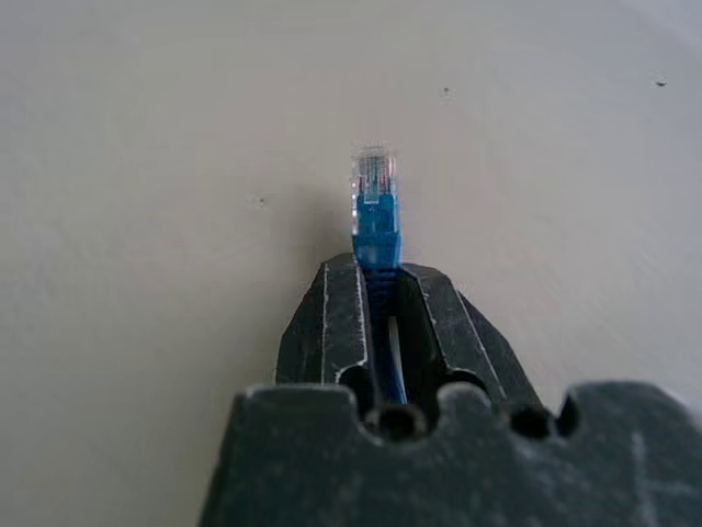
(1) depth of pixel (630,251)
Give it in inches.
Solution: 4.5
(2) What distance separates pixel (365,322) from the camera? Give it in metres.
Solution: 0.072
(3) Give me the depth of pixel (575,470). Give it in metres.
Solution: 0.047
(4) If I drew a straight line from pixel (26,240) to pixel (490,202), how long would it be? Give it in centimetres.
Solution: 12.4
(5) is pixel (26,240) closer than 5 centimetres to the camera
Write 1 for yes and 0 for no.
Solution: 0
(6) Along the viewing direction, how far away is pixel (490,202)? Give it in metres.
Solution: 0.116
